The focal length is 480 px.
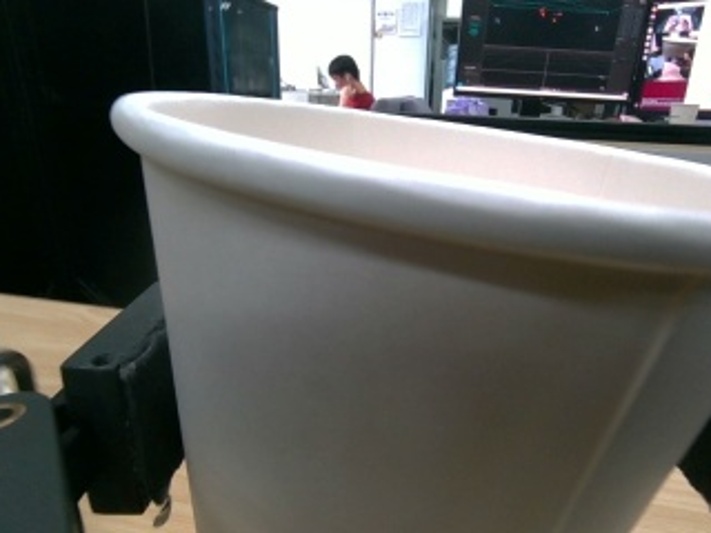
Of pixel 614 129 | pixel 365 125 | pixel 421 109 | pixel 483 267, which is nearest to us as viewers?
pixel 483 267

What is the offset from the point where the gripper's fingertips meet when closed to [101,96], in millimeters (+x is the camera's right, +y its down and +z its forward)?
(-663, -443, 1136)

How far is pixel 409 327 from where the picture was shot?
0.144 feet

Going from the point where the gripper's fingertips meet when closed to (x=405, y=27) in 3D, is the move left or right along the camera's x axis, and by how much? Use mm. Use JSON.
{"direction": "right", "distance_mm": 464}

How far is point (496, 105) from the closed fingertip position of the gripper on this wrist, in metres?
1.747

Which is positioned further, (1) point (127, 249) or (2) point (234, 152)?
(1) point (127, 249)

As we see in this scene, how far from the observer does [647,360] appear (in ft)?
0.141

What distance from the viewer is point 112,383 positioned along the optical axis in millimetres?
64

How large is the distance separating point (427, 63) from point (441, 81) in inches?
8.38

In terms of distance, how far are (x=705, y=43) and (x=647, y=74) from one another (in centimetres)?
17.3

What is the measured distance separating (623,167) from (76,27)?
1.425 meters

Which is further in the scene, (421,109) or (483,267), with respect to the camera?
(421,109)

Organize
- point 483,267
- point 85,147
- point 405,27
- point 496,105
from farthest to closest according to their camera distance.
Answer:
1. point 405,27
2. point 496,105
3. point 85,147
4. point 483,267

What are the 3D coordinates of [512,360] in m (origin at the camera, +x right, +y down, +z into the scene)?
(0.014, 0.009, 0.043)

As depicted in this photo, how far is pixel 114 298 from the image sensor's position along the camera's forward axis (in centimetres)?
147.4

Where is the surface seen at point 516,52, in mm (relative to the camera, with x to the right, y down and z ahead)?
(543, -722, 1602)

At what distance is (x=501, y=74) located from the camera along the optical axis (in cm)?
162.6

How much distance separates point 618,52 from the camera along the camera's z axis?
158.0 centimetres

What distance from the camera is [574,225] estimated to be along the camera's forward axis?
36mm

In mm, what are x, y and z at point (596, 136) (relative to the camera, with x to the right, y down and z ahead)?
(507, -273, 993)

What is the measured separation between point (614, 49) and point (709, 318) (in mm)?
1896

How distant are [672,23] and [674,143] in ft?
2.875

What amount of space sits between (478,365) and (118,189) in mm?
1470

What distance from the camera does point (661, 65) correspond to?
1.583 m

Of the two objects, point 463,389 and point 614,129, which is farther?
point 614,129

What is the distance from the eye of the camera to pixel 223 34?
1.354 m

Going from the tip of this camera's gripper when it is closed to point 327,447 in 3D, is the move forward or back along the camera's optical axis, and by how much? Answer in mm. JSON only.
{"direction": "back", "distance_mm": 59}
